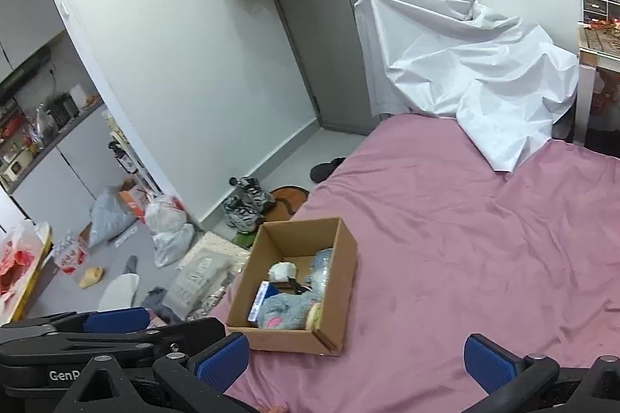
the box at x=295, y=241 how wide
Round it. 18 cm
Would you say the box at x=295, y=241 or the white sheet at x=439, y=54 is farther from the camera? the white sheet
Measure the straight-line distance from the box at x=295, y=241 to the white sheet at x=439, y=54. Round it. 69 cm
